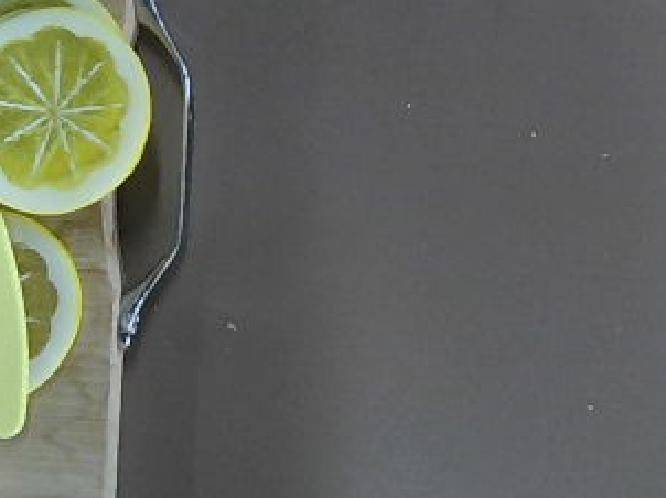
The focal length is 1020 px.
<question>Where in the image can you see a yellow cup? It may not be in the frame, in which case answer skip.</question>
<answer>skip</answer>
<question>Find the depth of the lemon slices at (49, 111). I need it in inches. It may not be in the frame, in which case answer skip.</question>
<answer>11.3 in.</answer>
